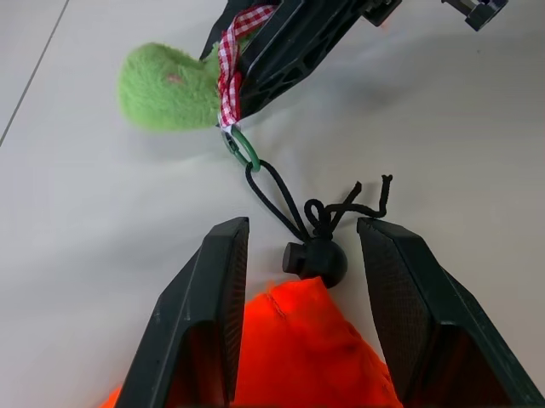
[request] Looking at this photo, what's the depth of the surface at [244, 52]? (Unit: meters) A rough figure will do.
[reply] 0.12 m.
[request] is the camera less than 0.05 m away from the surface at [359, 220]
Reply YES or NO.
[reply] NO.
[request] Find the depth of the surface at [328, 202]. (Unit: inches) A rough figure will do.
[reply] 5 in.
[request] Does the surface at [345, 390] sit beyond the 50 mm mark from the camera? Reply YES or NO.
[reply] YES.
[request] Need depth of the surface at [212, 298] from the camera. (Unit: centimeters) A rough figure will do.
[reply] 6 cm.
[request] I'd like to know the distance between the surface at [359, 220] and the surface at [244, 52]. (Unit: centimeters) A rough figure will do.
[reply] 7 cm.
